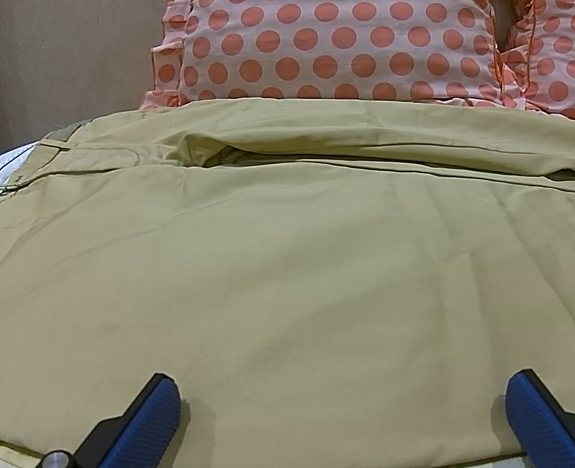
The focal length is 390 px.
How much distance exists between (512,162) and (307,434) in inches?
9.58

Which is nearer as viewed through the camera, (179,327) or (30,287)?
(179,327)

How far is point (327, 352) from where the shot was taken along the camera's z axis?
0.128m

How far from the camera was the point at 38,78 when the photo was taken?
24.06 inches

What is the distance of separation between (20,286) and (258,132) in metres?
0.188

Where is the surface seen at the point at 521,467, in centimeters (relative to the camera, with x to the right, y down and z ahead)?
(6.4, 6.4, 8.0)

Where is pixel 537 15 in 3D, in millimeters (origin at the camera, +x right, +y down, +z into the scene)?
(337, -327, 410)

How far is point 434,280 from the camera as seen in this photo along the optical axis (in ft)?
0.484

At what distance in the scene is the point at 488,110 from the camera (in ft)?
1.133

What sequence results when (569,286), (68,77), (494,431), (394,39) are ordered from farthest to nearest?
1. (68,77)
2. (394,39)
3. (569,286)
4. (494,431)

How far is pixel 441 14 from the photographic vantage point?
400 millimetres

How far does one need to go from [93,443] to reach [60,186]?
255 millimetres

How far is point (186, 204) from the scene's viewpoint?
0.230 m

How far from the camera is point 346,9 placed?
41.0cm

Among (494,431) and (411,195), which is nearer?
(494,431)

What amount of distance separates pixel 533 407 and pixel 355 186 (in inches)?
6.65

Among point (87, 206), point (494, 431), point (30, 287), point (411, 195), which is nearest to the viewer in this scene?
point (494, 431)

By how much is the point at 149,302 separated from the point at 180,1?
1.700ft

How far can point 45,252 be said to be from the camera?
7.66 inches

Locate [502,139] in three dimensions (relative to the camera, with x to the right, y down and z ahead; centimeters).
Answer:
(18.7, -8.9, 30.2)

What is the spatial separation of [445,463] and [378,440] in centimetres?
2.0

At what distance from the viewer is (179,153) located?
0.288 metres

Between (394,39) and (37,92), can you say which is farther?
(37,92)
